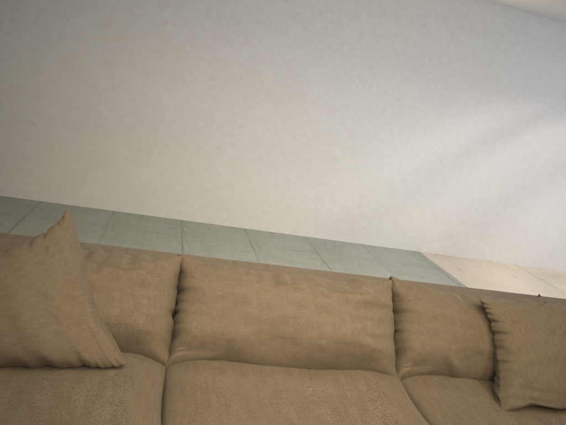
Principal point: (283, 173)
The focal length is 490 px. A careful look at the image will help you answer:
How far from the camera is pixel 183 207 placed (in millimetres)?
4374

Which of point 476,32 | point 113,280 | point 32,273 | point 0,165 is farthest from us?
point 476,32

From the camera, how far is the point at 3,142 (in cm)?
396

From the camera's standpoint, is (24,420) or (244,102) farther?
(244,102)

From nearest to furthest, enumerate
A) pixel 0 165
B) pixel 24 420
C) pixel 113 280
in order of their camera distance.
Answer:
pixel 24 420
pixel 113 280
pixel 0 165

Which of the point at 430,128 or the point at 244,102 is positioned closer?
the point at 244,102

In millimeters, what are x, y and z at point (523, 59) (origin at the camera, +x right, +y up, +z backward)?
(2358, 1120, -4787)

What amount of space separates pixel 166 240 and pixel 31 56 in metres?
1.81

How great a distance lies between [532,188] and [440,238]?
3.69ft

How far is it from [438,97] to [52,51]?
343 centimetres

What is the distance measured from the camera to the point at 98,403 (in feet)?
4.10

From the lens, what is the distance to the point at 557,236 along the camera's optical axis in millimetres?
5285

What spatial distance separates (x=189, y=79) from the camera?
4170mm

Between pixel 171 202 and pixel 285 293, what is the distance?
289 centimetres

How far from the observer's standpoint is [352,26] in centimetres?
437

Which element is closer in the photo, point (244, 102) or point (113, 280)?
point (113, 280)

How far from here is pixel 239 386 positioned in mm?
1452

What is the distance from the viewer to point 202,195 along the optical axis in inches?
173

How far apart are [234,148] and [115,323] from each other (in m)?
3.00

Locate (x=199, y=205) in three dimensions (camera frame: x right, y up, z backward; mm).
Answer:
(-749, -279, -4401)

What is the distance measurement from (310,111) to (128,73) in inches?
63.1

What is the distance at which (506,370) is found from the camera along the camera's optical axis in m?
1.69

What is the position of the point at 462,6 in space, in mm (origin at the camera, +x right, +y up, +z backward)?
(1676, 1555, -4552)
